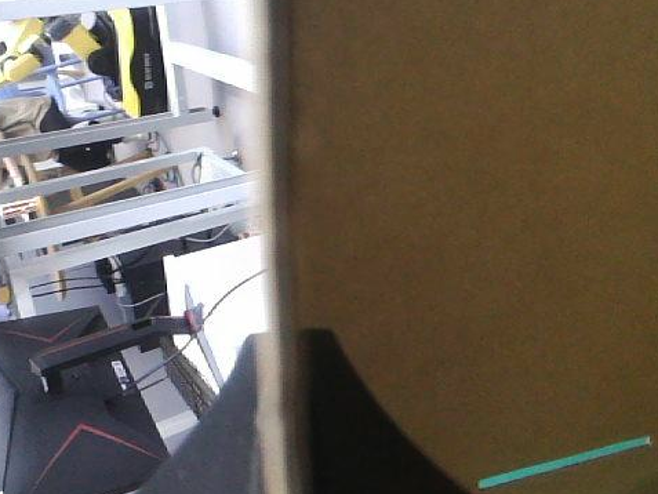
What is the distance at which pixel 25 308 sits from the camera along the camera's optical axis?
1784mm

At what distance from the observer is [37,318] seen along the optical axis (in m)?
1.64

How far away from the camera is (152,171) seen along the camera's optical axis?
2.52m

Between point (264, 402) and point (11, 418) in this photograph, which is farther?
point (11, 418)

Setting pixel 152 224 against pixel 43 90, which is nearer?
pixel 152 224

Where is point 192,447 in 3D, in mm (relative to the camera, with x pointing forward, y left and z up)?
(82, 16, -24)

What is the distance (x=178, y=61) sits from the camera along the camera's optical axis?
96.32 inches

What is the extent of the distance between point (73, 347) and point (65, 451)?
0.21m

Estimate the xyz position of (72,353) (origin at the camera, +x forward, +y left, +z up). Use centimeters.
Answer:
(140.8, 53.2, -22.2)

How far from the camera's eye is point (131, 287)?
198.2 cm

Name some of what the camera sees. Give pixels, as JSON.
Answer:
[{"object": "wall", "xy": [498, 152]}]

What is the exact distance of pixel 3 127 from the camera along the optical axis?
9.017 feet

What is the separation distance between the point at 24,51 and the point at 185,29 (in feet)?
1.98

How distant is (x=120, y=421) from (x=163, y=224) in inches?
24.52

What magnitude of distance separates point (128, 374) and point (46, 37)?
160.5cm

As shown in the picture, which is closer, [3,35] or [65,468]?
[65,468]

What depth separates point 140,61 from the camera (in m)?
2.75

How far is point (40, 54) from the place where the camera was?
8.224 ft
